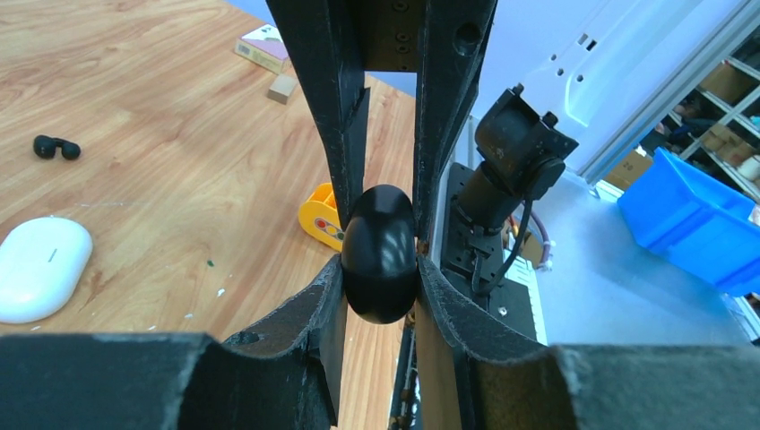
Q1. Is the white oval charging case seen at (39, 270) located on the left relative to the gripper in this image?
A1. yes

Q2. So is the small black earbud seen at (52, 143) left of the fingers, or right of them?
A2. left

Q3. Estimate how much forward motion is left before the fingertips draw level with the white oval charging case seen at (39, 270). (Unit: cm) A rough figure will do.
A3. 3 cm

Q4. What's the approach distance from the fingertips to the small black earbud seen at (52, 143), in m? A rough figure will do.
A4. 0.14 m

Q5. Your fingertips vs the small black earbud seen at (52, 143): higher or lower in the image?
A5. lower

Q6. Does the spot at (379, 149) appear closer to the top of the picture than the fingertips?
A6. yes

